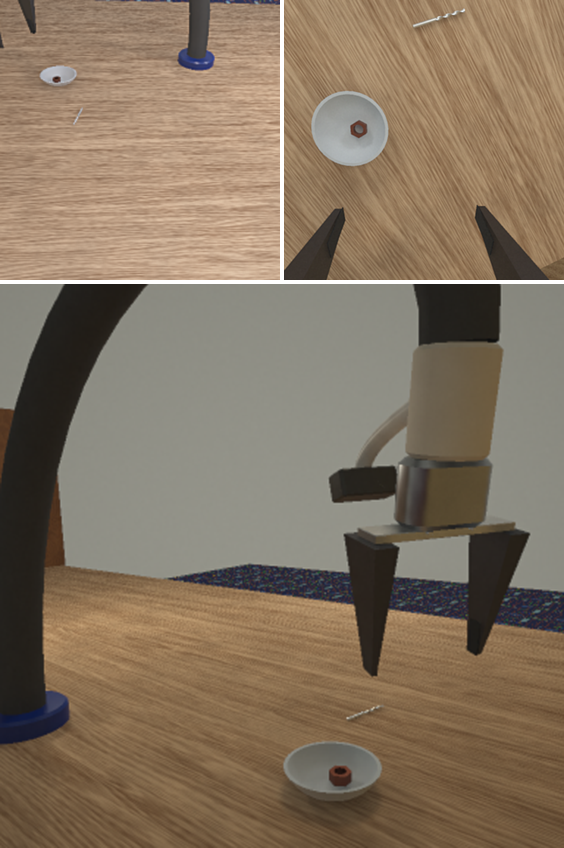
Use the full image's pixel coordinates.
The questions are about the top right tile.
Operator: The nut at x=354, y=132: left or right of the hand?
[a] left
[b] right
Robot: a
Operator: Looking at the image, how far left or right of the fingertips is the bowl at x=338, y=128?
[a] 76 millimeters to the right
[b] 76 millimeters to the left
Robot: b
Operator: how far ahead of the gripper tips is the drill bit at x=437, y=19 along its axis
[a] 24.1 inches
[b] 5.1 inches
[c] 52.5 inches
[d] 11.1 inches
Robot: b
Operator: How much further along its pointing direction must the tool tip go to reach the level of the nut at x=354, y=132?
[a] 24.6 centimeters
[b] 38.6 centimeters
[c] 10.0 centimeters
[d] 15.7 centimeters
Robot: c
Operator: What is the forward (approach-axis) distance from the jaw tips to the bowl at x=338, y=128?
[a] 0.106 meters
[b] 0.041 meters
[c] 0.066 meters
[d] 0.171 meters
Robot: a
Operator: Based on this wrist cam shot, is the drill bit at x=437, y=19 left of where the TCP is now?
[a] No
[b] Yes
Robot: a
